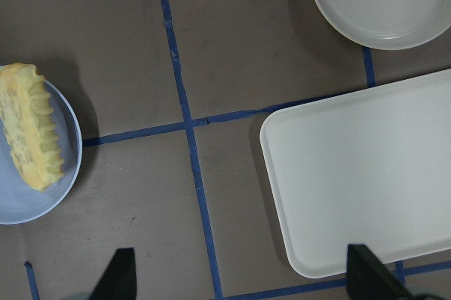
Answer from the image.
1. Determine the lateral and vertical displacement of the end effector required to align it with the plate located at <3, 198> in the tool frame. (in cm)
Left by 29.2cm, down by 6.9cm
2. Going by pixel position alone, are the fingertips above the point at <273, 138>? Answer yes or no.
No
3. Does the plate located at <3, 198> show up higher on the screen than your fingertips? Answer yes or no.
Yes
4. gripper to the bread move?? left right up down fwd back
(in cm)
Left by 22.5cm, up by 5.3cm, forward by 23.9cm
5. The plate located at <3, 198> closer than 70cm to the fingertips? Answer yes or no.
Yes
